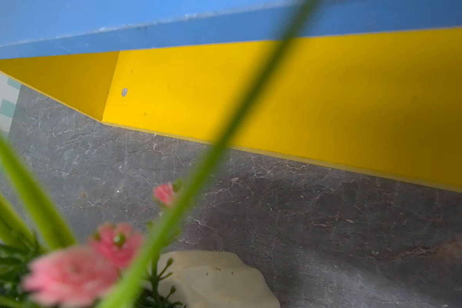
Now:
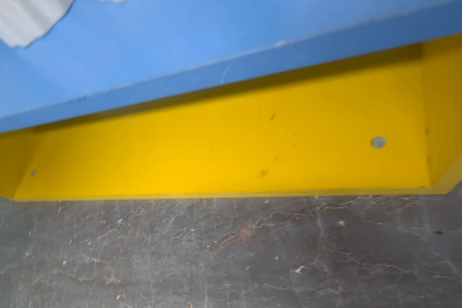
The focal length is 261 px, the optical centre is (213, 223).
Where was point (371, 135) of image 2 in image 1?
out of view
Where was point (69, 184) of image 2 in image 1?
[169, 115]
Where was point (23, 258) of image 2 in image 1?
[113, 195]
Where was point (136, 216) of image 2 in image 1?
[259, 179]
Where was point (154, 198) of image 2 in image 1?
[291, 159]
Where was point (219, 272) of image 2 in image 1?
[388, 296]
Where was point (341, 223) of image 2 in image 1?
out of view
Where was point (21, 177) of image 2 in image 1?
[110, 95]
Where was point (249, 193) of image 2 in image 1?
out of view
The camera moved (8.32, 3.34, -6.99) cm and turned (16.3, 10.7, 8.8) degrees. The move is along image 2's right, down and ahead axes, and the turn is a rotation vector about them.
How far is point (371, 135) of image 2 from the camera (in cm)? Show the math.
In image 1: out of view, so can't triangulate
Depth ~ 20.5 cm
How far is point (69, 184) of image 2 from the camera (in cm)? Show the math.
In image 1: (169, 115)
Lens distortion: small, but non-square pixels can throw off triangulation
Depth ~ 34.1 cm
